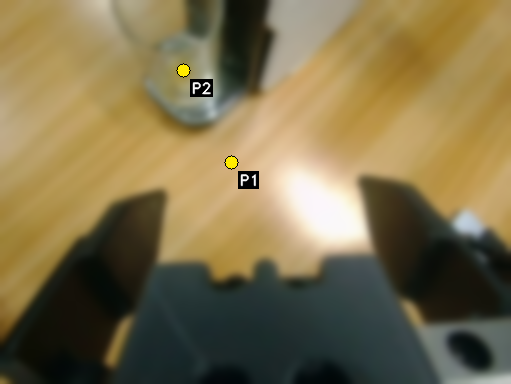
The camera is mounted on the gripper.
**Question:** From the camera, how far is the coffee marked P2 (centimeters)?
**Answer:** The depth is 19.7 centimetres.

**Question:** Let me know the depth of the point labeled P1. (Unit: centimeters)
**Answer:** Looks like 27.9 centimetres.

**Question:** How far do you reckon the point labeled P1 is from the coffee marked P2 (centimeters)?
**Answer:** About 10.5 centimetres.

